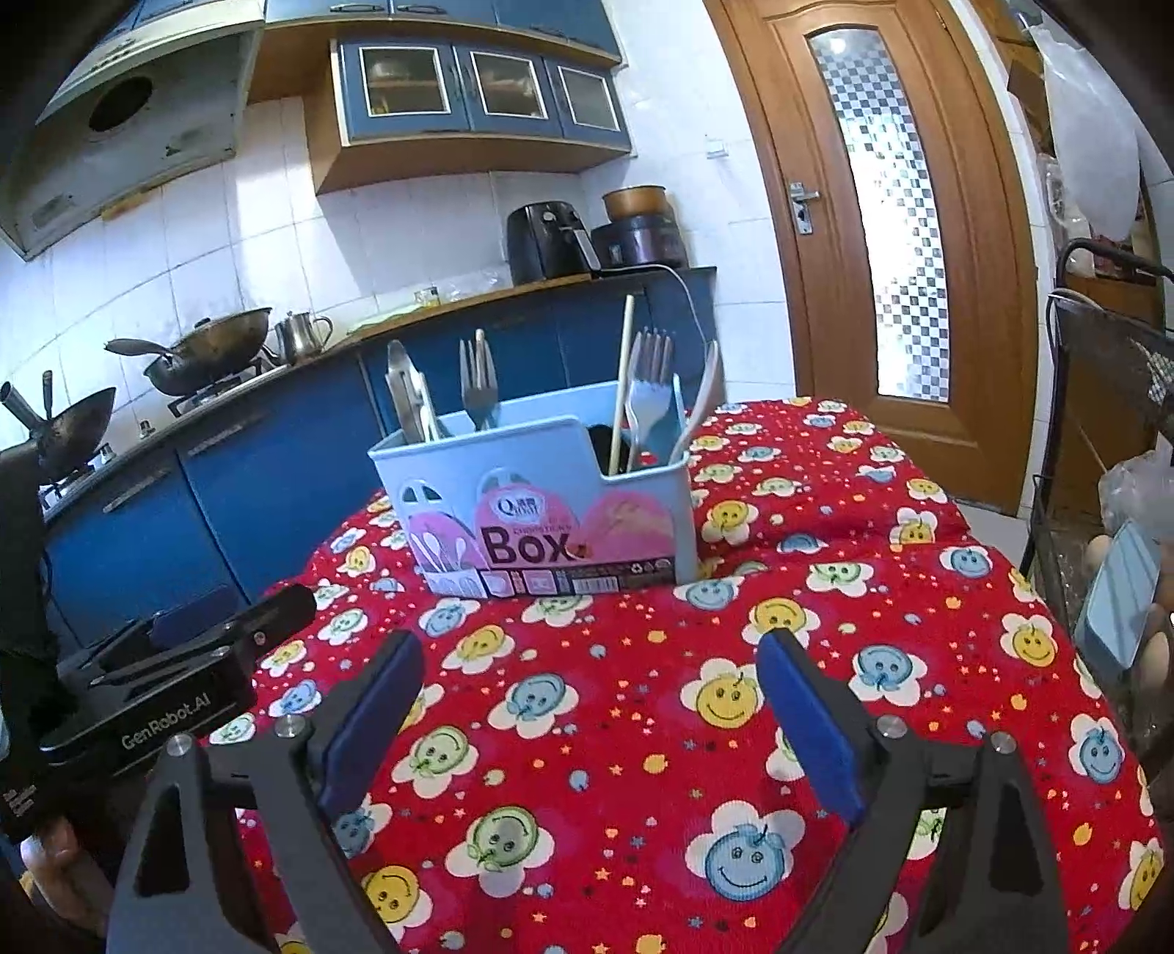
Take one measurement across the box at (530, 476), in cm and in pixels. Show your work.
Actual size ≈ 12.8 cm
Edges: (516, 399), (552, 596)
Size in the image = sqrt((552 - 516)^2 + (596 - 399)^2) = 200 px
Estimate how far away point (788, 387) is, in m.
1.445
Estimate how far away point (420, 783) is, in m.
0.160
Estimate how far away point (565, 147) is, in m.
1.155
